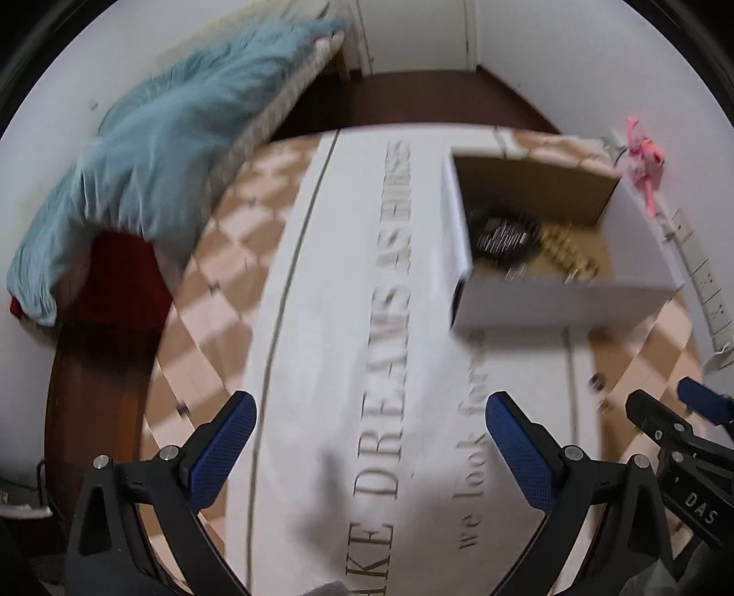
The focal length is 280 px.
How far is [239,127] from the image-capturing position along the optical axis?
408 mm

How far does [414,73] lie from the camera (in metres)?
1.590

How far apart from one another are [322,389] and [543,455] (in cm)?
15.1

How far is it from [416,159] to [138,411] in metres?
1.071

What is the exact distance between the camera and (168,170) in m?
0.259

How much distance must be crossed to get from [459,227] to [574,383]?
140mm

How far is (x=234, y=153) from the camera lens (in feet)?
1.350

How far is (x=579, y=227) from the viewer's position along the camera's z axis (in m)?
0.215

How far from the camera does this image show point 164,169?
25.4cm

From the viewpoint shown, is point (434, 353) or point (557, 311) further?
point (434, 353)

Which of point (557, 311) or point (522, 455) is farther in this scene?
point (557, 311)

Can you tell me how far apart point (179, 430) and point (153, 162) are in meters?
0.317

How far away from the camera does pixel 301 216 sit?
0.272 meters

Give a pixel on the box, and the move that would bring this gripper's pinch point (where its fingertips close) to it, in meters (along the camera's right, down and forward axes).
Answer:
(550, 302), offset (0.109, -0.040, 0.012)

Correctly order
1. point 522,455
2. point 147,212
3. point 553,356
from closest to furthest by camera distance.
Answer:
point 522,455 < point 553,356 < point 147,212

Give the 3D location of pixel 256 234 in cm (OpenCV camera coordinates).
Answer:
(-11.7, -8.1, 27.1)

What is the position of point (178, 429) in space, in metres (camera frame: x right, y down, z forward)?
(-0.163, 0.102, 0.186)

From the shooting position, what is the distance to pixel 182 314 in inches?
9.46
